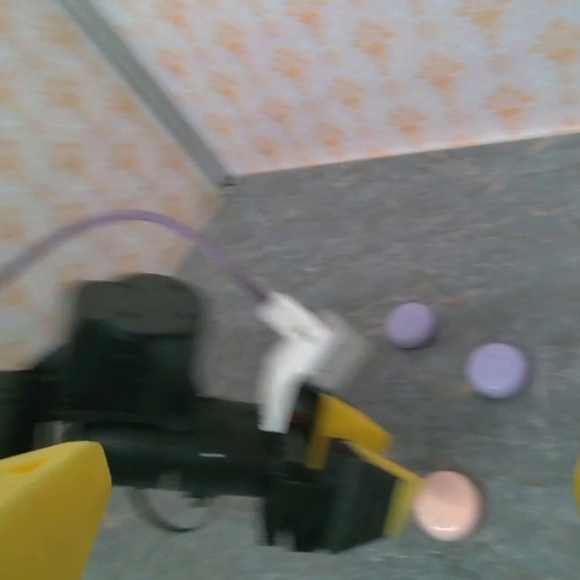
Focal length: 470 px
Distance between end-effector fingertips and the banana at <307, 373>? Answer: not in frame
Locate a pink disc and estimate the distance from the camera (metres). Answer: <447, 504>, 0.355 meters
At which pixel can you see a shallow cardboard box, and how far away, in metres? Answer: no shallow cardboard box in this image
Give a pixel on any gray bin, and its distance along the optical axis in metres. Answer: not in view
